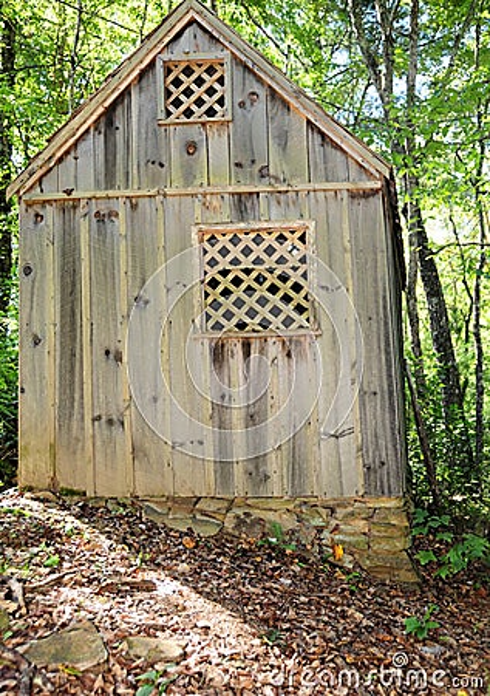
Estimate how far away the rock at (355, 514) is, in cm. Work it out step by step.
Edge pixels: (333, 514), (373, 515)
Physical span ≈ 33.3 cm
Apparent span = √((373 − 333)² + (515 − 514)²) = 40 px
Focal length ≈ 670 px
Distance = focal length × physical span ÷ apparent span = 670 × 33.3 ÷ 40 = 557.8 cm
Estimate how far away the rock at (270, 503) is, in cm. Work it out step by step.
Edge pixels: (246, 503), (294, 503)
Physical span ≈ 39.8 cm
Apparent span = 294 − 246 = 48 px
Distance = focal length × physical span ÷ apparent span = 670 × 39.8 ÷ 48 = 555.5 cm
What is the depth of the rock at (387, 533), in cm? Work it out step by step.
Edge pixels: (369, 536), (409, 535)
Physical span ≈ 33.0 cm
Apparent span = √((409 − 369)² + (536 − 535)²) = 40 px
Distance = focal length × physical span ÷ apparent span = 670 × 33.0 ÷ 40 = 552.8 cm
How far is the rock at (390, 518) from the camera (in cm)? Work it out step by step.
Edge pixels: (374, 517), (408, 519)
Physical span ≈ 28.3 cm
Apparent span = √((408 − 374)² + (519 − 517)²) = 34 px
Distance = focal length × physical span ÷ apparent span = 670 × 28.3 ÷ 34 = 557.7 cm
